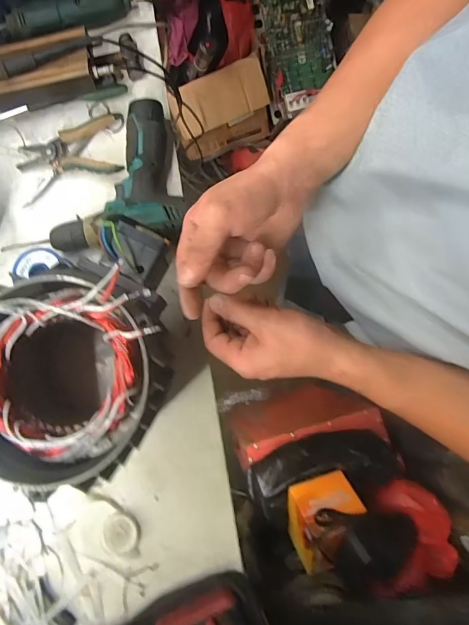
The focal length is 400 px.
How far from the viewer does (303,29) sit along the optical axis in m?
0.972

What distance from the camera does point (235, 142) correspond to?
3.642 feet

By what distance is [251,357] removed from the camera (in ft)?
1.228

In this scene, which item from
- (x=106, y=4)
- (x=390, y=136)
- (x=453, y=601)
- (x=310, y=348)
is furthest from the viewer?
(x=453, y=601)

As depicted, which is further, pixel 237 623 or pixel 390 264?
pixel 237 623

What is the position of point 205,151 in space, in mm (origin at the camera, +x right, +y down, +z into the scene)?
(-93, -485, 1106)

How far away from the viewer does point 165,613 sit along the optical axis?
1.635 feet

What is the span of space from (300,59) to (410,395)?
3.212 feet

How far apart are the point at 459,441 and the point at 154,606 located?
0.371 m

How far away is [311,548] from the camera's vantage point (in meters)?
0.776

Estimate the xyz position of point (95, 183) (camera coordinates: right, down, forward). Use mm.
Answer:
(-203, -192, 531)

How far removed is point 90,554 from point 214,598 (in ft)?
0.477

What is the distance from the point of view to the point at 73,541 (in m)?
0.503

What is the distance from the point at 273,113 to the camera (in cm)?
107.0

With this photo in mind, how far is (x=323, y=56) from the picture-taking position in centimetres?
99.9

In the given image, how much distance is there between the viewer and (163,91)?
0.545 metres

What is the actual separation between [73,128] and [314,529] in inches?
28.76

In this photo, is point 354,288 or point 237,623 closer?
point 354,288

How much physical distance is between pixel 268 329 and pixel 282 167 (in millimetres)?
136

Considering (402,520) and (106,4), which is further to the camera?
(402,520)

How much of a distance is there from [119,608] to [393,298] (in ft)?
1.494

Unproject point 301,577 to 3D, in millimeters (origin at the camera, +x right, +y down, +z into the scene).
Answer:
(102, 442, 832)

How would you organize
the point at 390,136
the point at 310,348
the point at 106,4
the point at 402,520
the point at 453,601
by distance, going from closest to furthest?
the point at 390,136, the point at 310,348, the point at 106,4, the point at 453,601, the point at 402,520
